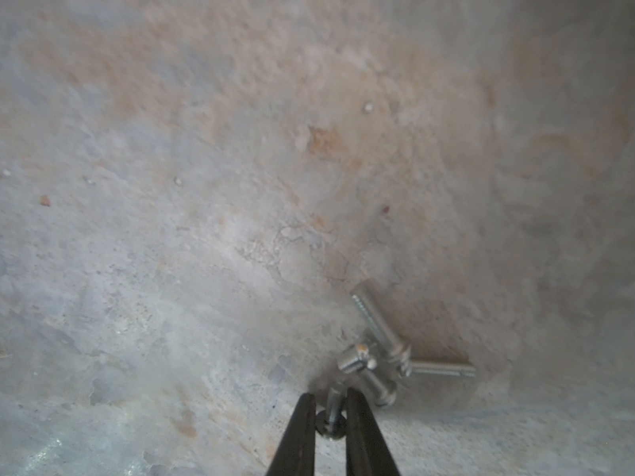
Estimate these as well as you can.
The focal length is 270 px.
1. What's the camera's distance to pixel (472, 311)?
7.3 cm.
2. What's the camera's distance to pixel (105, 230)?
8.9 cm.
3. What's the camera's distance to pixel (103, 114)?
7.6 cm.
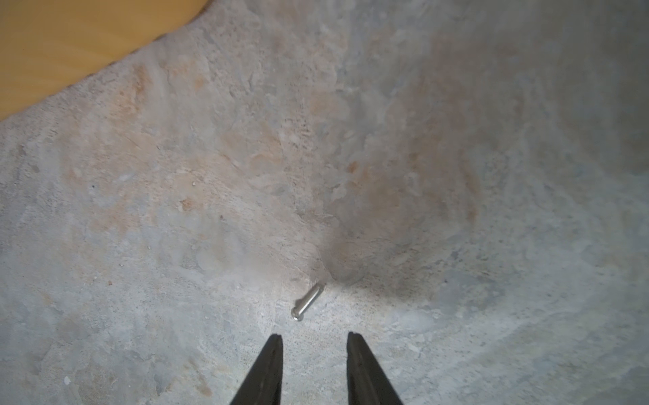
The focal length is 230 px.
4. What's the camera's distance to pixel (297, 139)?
10.9 cm.
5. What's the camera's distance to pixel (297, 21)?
9.7 cm.
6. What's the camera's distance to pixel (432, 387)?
12.3 cm.
